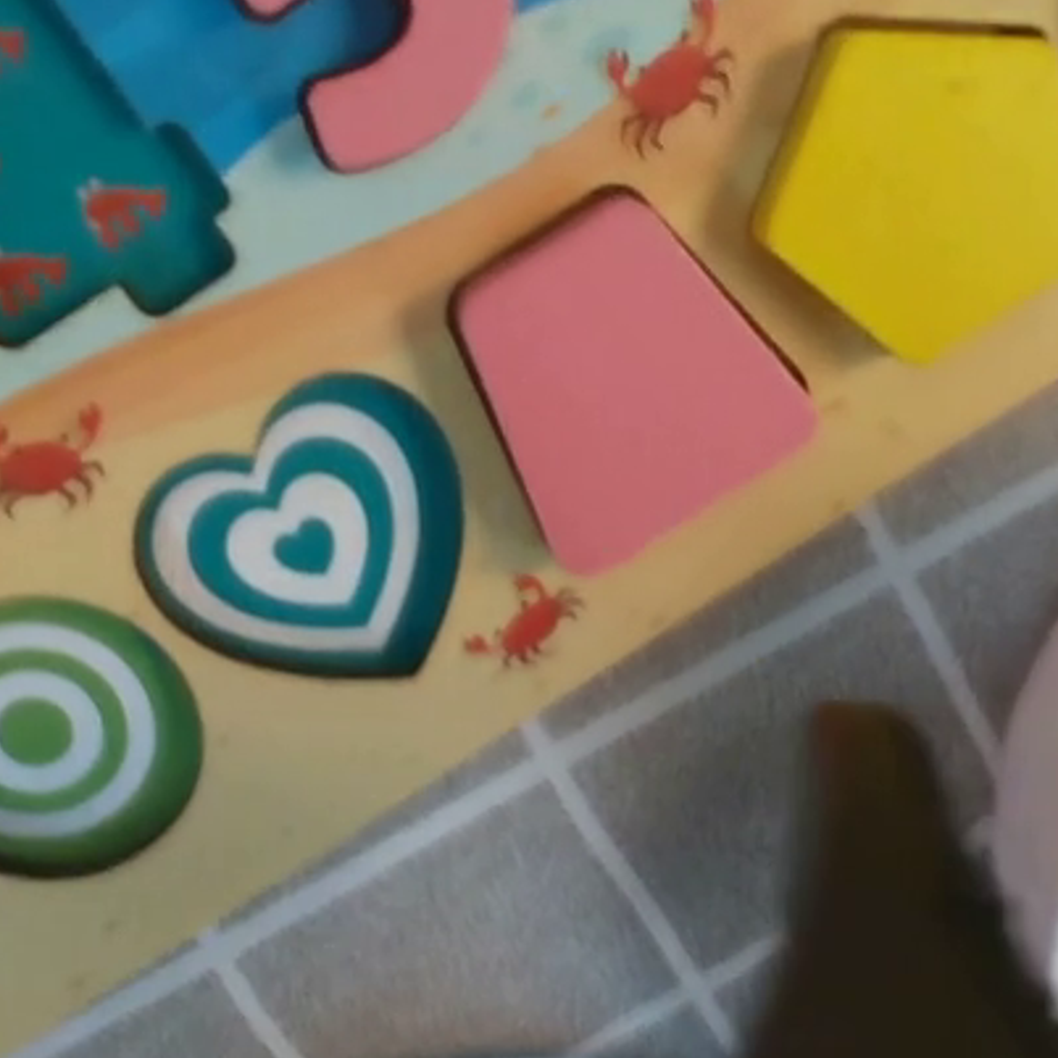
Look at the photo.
Determine the physical width of the teal heart at <306, 554>. (in centimeters)
Answer: approx. 3.6 centimetres
Would a 1.1 centimetres slot accommodate the pink square at <640, 396> widthwise? True or false?
Answer: false
What distance separates the pink square at <640, 396> from the camera in centimeters?
Answer: approx. 16.8 centimetres
